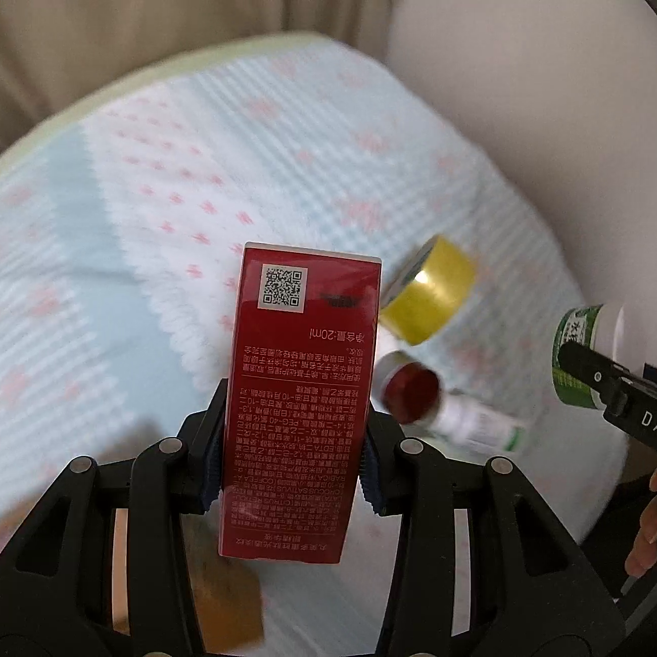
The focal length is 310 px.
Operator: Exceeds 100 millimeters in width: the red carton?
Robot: Nope.
